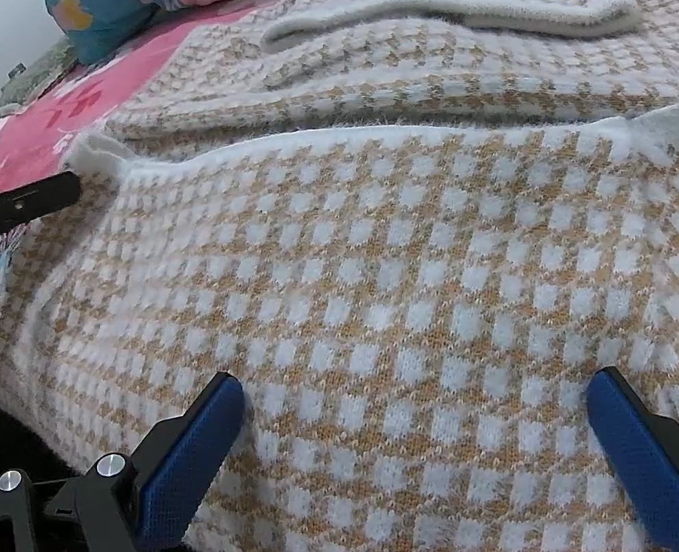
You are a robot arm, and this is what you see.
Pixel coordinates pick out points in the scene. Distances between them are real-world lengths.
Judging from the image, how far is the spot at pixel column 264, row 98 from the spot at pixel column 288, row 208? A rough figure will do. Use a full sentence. As the crow flies, the spot at pixel column 264, row 98 to the spot at pixel column 288, row 208 is 8 centimeters.
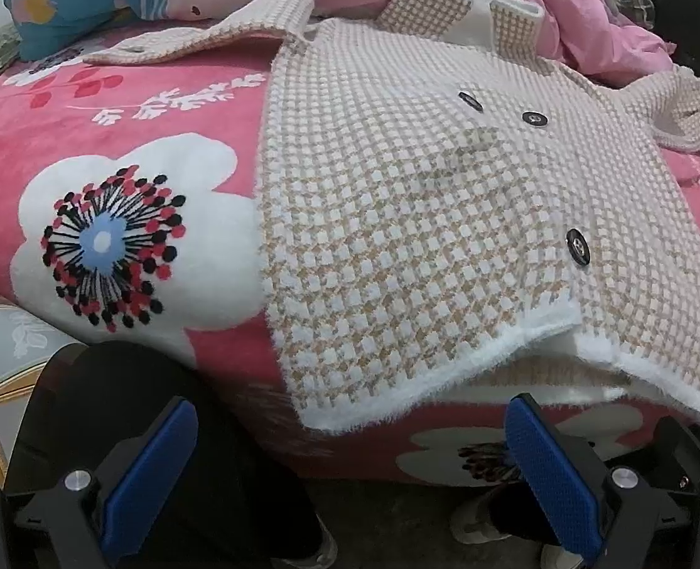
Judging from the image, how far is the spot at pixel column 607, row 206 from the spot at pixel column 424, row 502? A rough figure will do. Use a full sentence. As the crow flies, the spot at pixel column 607, row 206 to the spot at pixel column 424, row 502 is 54 centimeters.
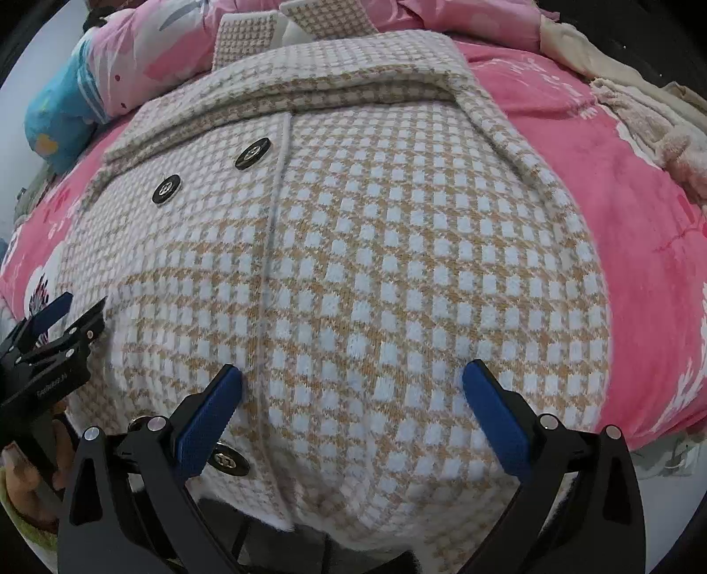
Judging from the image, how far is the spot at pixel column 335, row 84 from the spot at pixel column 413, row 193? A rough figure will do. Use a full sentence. As the crow flies, the spot at pixel column 335, row 84 to the spot at pixel column 413, row 193 is 13 centimeters.
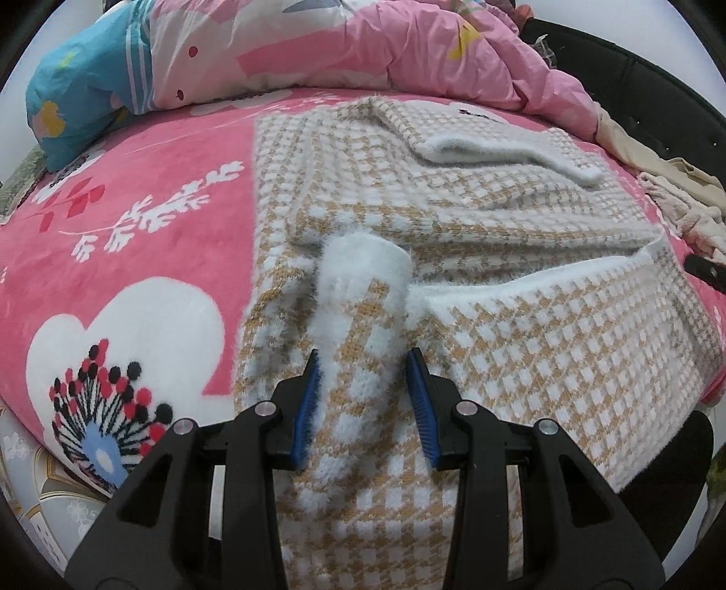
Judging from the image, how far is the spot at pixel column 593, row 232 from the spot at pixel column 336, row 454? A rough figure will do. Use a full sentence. As the crow flies, the spot at pixel column 593, row 232 to the spot at pixel column 336, row 454 is 20 centimeters.
